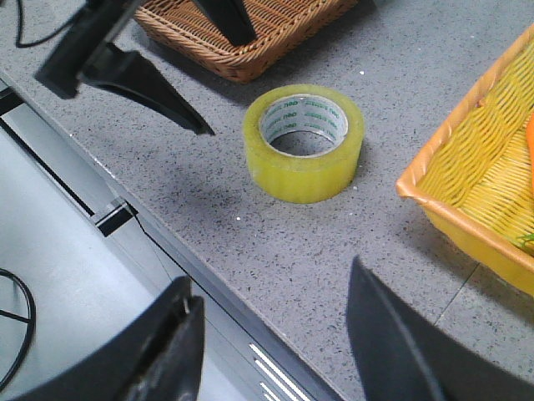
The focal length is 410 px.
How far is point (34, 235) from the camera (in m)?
1.36
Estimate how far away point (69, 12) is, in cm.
58.9
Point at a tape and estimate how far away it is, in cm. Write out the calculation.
Location: (314, 109)
Opposite edges: (303, 84), (303, 202)
Size in pixels = 202 - 84 = 118 px
Physical size ~ 11.7 cm
Distance = focal length * physical size / size in pixels = 410 * 11.7 / 118 = 40.7 cm
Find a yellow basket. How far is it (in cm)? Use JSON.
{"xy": [468, 177], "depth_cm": 35.5}
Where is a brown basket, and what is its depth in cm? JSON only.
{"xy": [251, 58], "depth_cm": 40.9}
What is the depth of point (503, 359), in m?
0.29
